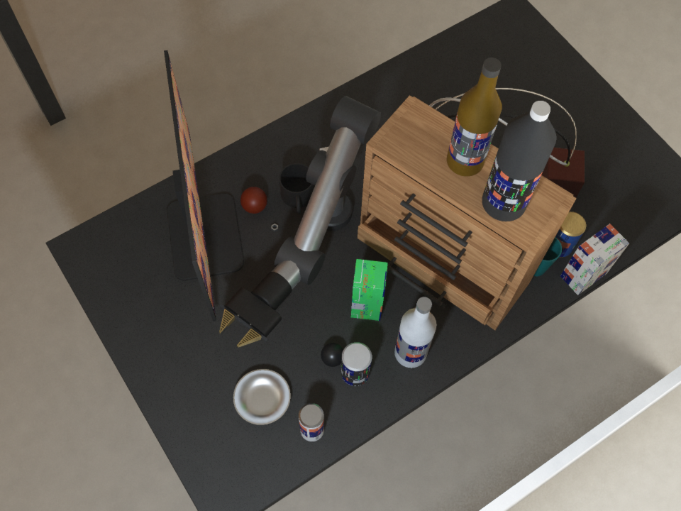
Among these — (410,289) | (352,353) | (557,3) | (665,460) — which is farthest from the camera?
(557,3)

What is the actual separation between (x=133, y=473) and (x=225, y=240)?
3.338 feet

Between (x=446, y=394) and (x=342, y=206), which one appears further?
(x=446, y=394)

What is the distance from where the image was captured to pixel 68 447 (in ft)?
8.732

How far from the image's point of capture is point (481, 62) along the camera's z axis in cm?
228.9

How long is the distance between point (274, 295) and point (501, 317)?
1.699 feet

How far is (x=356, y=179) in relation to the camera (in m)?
2.122

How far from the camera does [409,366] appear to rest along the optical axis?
190.1 centimetres

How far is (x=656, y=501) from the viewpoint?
2.614 meters

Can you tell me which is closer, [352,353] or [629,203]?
[352,353]

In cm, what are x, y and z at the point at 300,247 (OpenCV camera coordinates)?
(-9.1, -1.8, 186.5)

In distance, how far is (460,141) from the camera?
1546 millimetres

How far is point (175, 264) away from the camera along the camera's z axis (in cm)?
200.2

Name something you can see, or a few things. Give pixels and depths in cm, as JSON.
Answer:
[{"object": "can", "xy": [570, 232], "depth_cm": 192.8}]

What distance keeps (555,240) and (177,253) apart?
0.909 meters

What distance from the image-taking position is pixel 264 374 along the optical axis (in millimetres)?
1878

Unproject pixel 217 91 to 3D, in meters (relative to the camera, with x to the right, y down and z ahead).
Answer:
(-0.488, -0.649, 3.268)

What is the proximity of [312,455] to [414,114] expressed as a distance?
773 millimetres
